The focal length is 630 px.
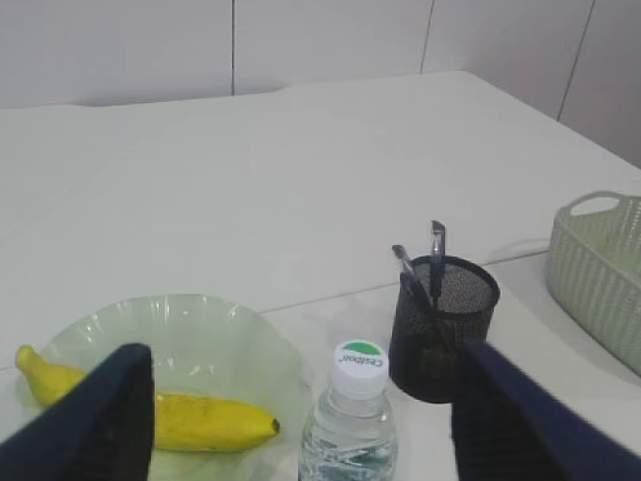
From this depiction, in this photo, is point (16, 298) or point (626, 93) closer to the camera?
point (16, 298)

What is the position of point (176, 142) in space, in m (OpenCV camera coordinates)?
(-0.226, -0.153, 0.978)

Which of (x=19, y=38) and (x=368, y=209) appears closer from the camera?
(x=368, y=209)

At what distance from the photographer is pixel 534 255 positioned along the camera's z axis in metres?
0.792

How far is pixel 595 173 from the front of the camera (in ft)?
3.270

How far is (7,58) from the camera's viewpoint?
3.218 feet

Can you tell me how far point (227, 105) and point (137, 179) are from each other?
311mm

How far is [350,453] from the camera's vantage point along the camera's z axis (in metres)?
0.368

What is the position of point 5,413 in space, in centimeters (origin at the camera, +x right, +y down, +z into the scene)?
(-26.0, 14.3, 52.3)

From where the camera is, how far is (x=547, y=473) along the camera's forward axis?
83 mm

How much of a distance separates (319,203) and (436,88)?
53.8cm

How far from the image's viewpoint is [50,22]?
38.50 inches

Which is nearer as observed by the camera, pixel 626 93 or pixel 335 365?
pixel 335 365

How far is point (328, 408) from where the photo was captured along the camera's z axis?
1.209 ft

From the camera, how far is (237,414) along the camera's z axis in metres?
0.481

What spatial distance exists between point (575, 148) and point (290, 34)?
53.4 centimetres

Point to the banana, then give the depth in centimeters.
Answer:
[195, 419], 48.4 centimeters

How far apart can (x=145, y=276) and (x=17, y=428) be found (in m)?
0.221
